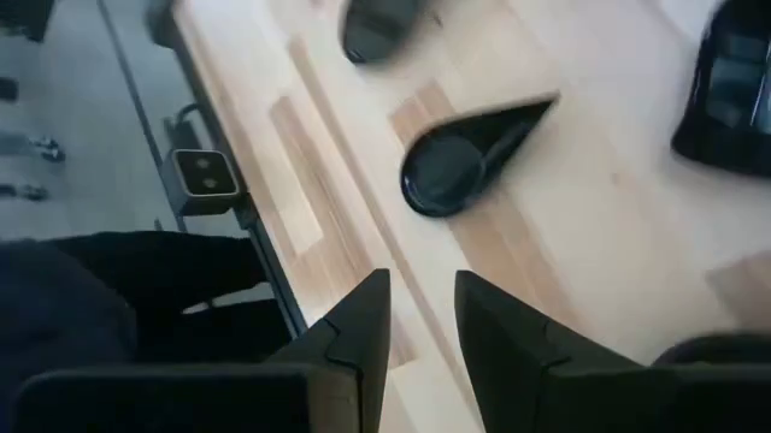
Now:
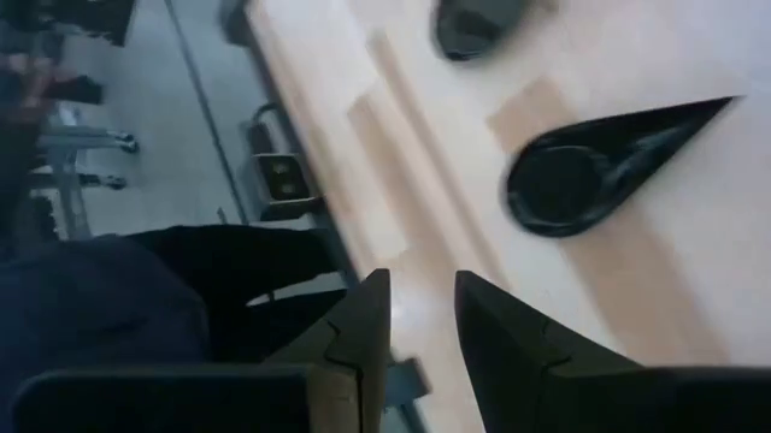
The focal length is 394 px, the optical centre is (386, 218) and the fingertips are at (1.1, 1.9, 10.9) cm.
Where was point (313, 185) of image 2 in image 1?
[236, 181]
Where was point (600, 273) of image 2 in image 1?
[482, 249]
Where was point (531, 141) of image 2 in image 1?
[422, 133]
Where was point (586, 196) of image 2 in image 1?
[466, 181]
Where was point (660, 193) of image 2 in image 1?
[517, 178]
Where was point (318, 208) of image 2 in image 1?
[240, 204]
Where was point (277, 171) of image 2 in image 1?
[199, 166]
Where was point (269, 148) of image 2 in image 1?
[193, 146]
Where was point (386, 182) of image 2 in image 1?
[303, 178]
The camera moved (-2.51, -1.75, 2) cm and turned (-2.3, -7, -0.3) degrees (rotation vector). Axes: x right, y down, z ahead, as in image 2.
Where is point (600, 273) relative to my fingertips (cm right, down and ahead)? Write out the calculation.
Same point in image 1: (482, 249)
Lens distortion: small
Corrected for the turn = (482, 249) rotated by (2.3, 7, 0.3) degrees = (534, 235)
Parallax in x = 534 − 600 = -66 px
Pixels from centre = 534 − 386 = 148 px
Depth = (focal length × move right − pixels from centre × move ahead) / parallax = (394 × (-2.51) − 148 × 2) / (-66) = (-988.94 − 296) / (-66) = -1284.94 / (-66) = 19.5 cm
Right of the camera = (x − centre x) × depth / focal length = (600 − 386) × 19.5 / 394 = 10.6 cm
Down from the camera = (y − centre y) × depth / focal length = (273 − 218) × 19.5 / 394 = 2.7 cm
Offset = (right, down, depth) − fingertips = (10.6, 2.7, 19.5) − (1.1, 1.9, 10.9) = (9.5, 0.8, 8.6) cm
Between the fingers? no
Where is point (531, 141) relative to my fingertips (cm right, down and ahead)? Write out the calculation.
Same point in image 1: (422, 133)
Lens distortion: small
Corrected for the turn = (422, 133) rotated by (2.3, 7, 0.3) degrees = (472, 115)
Parallax in x = 472 − 531 = -59 px
Pixels from centre = 472 − 386 = 86 px
Depth = (focal length × move right − pixels from centre × move ahead) / parallax = (394 × (-2.51) − 86 × 2) / (-59) = (-988.94 − 172) / (-59) = -1160.94 / (-59) = 19.7 cm
Right of the camera = (x − centre x) × depth / focal length = (531 − 386) × 19.7 / 394 = 7.2 cm
Down from the camera = (y − centre y) × depth / focal length = (141 − 218) × 19.7 / 394 = -3.8 cm
Offset = (right, down, depth) − fingertips = (7.2, -3.8, 19.7) − (1.1, 1.9, 10.9) = (6.1, -5.7, 8.8) cm
Between the fingers? no
